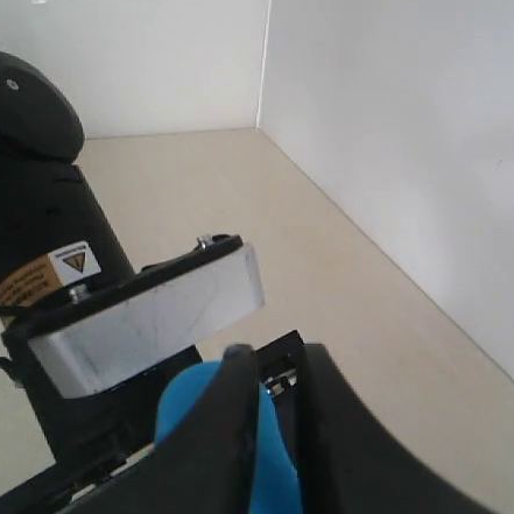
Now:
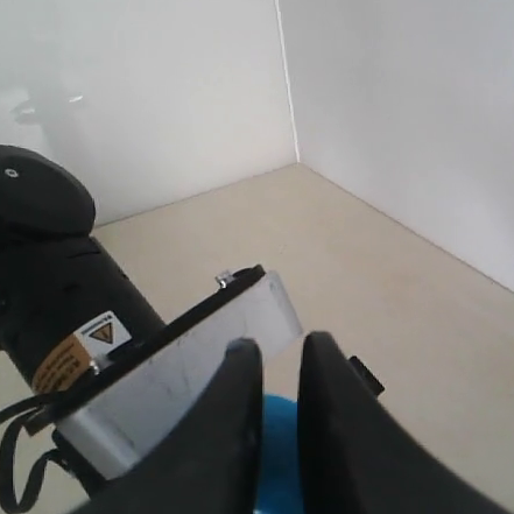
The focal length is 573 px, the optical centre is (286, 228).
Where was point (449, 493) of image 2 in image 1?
on the gripper
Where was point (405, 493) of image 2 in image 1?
on the gripper
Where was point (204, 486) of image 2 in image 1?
on the gripper
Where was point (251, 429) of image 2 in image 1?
on the gripper
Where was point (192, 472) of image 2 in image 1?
on the gripper
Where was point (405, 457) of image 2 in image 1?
on the gripper
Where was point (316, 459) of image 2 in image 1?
on the gripper
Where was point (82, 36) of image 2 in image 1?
out of view
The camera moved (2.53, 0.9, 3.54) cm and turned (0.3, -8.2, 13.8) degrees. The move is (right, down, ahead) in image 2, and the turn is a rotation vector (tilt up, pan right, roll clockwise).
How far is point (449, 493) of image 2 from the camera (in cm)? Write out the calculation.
In image 1: it moves with the camera, so can't triangulate
Estimated depth ~ 6.3 cm
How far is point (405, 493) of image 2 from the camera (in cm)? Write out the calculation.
In image 1: it moves with the camera, so can't triangulate
Estimated depth ~ 6.3 cm
